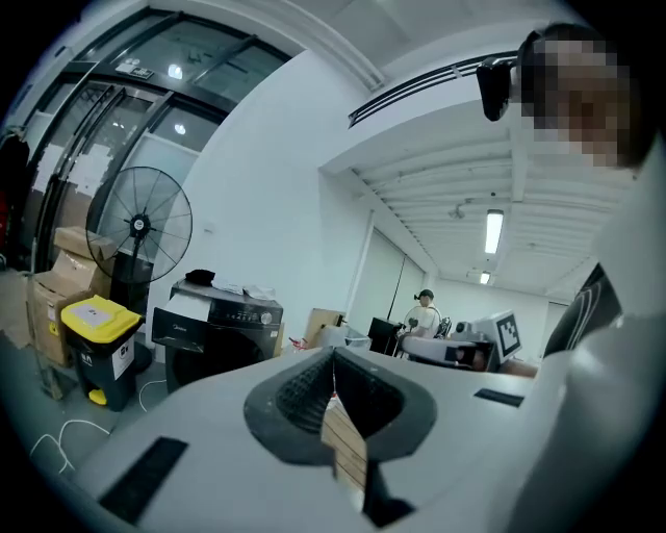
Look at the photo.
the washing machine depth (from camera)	0.64 m
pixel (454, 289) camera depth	4.26 m
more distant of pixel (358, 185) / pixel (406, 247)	pixel (406, 247)
